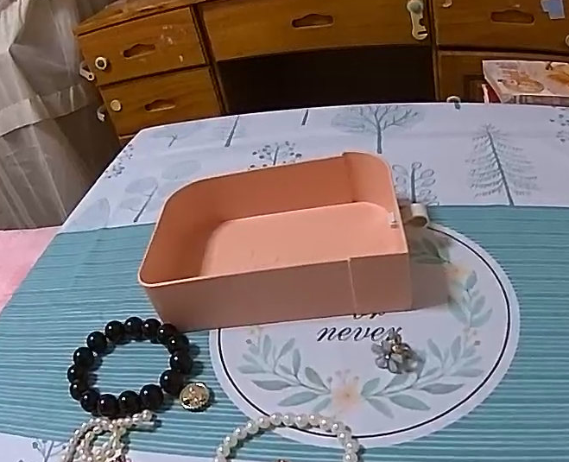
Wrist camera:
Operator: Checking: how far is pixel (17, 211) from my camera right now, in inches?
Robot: 59.1 inches
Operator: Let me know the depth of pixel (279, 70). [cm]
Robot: 131.4 centimeters
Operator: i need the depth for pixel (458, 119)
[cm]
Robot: 52.8 centimeters
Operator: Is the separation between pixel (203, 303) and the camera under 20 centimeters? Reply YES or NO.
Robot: NO
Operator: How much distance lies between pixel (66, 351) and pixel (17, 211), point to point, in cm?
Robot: 131.7 centimeters
